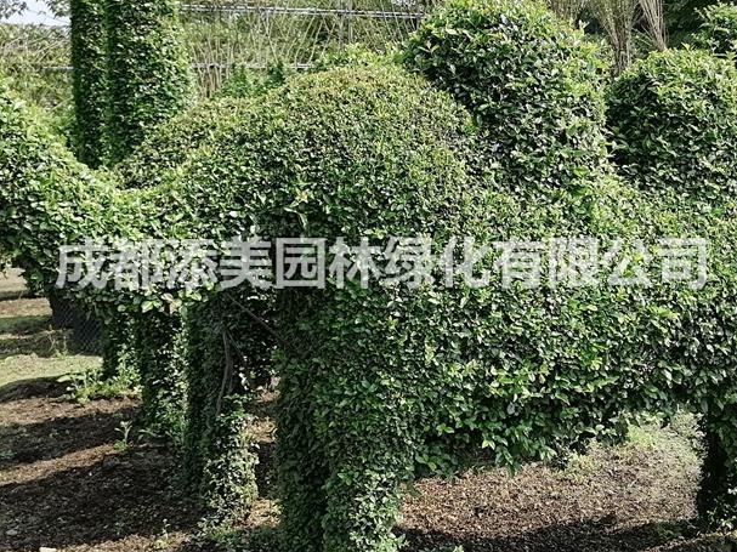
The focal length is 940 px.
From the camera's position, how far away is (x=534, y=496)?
6933 millimetres

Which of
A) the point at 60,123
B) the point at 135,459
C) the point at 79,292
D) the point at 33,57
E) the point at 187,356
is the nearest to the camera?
the point at 79,292

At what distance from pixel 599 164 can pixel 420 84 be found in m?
1.09

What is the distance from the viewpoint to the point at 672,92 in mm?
5201

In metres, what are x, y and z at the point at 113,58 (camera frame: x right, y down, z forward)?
(-2.11, -1.81, 7.82)

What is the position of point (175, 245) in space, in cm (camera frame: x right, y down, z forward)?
(-87, -14, 428)

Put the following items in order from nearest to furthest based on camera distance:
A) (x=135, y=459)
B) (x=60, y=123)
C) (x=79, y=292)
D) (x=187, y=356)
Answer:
1. (x=79, y=292)
2. (x=187, y=356)
3. (x=135, y=459)
4. (x=60, y=123)

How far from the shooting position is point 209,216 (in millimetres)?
4360

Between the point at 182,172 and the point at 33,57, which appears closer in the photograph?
the point at 182,172

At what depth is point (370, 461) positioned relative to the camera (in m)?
4.41

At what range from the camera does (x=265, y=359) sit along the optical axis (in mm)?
6053

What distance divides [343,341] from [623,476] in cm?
376

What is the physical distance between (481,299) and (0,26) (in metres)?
16.4

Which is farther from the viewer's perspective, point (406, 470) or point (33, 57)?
point (33, 57)

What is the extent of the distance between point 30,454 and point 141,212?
5.41 m

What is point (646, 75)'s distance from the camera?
5.27m

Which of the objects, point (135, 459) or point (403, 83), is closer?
point (403, 83)

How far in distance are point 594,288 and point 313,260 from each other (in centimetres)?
146

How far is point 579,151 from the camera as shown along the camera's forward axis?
4.87 m

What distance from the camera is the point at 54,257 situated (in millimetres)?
4179

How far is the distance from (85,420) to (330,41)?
7834 millimetres

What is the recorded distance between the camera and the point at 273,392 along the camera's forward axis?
986cm

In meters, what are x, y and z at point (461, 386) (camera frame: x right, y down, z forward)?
(0.45, 0.53, 4.49)
